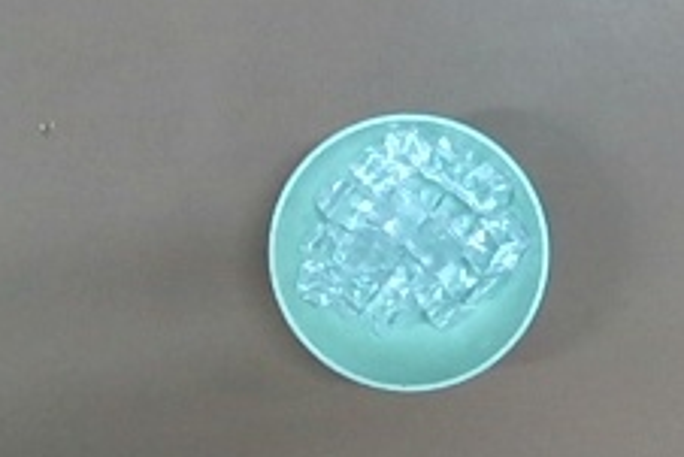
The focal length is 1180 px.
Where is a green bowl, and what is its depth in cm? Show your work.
Pixel: (419, 355)
Edges: (270, 254), (549, 254)
Size in pixels = 549 - 270 = 279 px
True size ≈ 13.5 cm
Distance = focal length · true size / size in pixels = 1180 · 13.5 / 279 = 57.1 cm
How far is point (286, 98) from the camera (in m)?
0.608
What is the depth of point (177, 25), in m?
0.604
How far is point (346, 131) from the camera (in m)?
0.554
